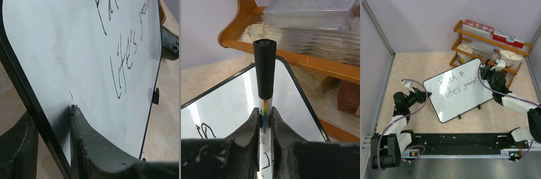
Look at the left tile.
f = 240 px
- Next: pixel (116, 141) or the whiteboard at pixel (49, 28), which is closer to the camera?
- Looks like the whiteboard at pixel (49, 28).
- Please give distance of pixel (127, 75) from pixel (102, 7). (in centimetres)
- Close to 9.9 centimetres.
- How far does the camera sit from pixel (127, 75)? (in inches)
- Close to 10.8 inches.
